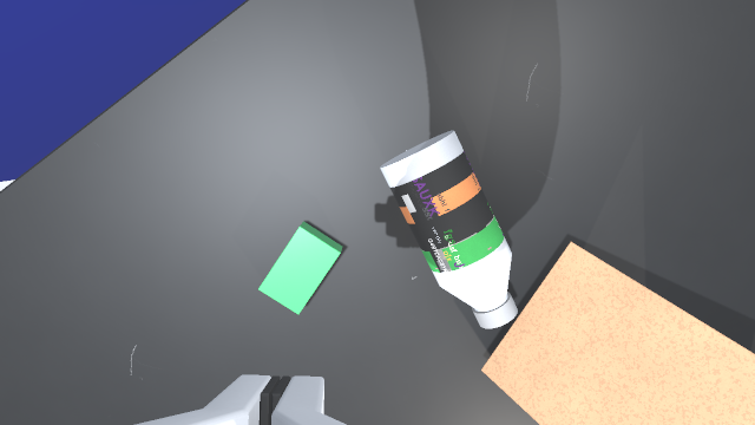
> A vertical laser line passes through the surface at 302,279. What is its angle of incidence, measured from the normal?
0 degrees
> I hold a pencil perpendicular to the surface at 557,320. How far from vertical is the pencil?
44 degrees
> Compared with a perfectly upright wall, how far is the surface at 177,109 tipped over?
90 degrees
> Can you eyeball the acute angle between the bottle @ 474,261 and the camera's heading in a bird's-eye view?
28 degrees
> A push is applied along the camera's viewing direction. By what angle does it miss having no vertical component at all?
80 degrees
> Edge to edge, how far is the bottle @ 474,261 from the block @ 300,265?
2.2 inches
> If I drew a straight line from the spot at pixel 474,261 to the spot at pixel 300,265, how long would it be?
5.1 inches
